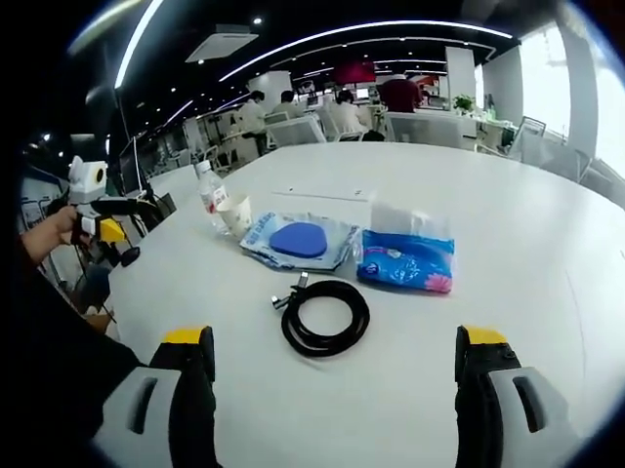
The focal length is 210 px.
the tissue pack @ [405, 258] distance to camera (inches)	10.7
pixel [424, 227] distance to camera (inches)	10.4
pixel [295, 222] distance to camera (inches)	16.0
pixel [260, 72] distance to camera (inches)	153.7
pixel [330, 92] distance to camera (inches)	120.2
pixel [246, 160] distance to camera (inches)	164.2
